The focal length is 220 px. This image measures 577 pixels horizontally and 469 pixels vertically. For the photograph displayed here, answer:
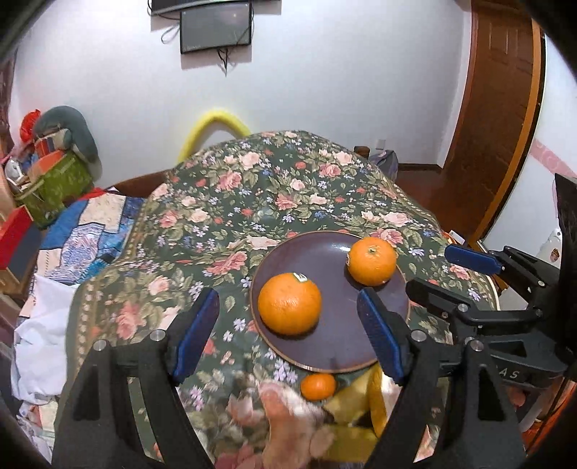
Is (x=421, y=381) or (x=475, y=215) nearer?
(x=421, y=381)

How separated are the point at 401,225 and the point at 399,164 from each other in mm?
1747

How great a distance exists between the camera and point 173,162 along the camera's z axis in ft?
4.169

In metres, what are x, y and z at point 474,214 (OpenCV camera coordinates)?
(1.643, -0.162, 1.450)

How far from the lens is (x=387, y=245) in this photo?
25.6cm

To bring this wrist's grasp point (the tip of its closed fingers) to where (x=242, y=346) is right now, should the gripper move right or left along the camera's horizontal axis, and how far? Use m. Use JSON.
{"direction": "left", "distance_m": 0.049}

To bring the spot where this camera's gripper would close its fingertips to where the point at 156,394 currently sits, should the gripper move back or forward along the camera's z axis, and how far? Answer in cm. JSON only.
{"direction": "back", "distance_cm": 8.7}

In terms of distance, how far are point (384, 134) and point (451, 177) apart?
90.1 cm

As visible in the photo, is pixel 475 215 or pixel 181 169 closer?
pixel 181 169

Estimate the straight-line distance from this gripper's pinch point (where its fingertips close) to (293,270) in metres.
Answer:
0.155

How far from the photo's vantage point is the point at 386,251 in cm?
24.8

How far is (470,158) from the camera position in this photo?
56.83 inches

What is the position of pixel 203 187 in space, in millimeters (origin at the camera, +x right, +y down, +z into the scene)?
(-209, -110, 504)

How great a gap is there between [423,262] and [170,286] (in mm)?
366

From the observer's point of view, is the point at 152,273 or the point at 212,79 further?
the point at 212,79

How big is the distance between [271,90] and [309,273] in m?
1.266

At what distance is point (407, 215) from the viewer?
40.3 centimetres

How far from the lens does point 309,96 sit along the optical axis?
1.232 meters

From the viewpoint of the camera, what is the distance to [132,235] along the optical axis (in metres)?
0.436

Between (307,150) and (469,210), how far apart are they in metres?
1.794

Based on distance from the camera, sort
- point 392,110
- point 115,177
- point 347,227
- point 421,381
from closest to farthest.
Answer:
point 421,381 → point 347,227 → point 115,177 → point 392,110

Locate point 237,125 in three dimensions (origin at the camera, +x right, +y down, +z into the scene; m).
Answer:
(-0.314, -0.656, 1.225)

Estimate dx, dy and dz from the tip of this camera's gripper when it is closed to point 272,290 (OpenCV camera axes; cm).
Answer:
(-1.6, 2.1, 8.0)

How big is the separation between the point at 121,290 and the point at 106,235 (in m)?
0.513

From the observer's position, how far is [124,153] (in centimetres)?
109.7

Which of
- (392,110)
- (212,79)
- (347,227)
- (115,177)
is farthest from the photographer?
(392,110)

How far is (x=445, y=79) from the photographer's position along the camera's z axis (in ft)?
4.008
